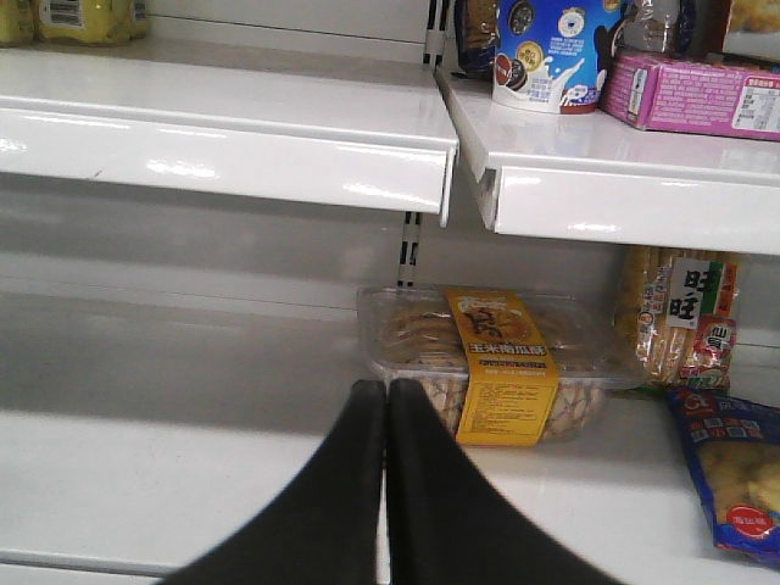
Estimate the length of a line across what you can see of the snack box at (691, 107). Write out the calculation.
True size ≈ 3.6 cm
Edges: (689, 132), (696, 63)
Size in pixels = √((696 − 689)² + (132 − 63)²) = 69 px
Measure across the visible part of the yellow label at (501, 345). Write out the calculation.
True size ≈ 15.4 cm
Edges: (497, 291), (511, 445)
Size in pixels = √((511 − 497)² + (445 − 291)²) = 155 px
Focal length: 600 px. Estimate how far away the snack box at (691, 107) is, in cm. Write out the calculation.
Depth = focal length × true size ÷ size in pixels = 600 × 3.6 ÷ 69 = 31.3 cm
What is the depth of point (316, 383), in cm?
60.0
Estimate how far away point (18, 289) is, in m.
0.703
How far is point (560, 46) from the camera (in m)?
0.352
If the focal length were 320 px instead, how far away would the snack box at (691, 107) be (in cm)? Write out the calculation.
Depth = focal length × true size ÷ size in pixels = 320 × 3.6 ÷ 69 = 16.7 cm
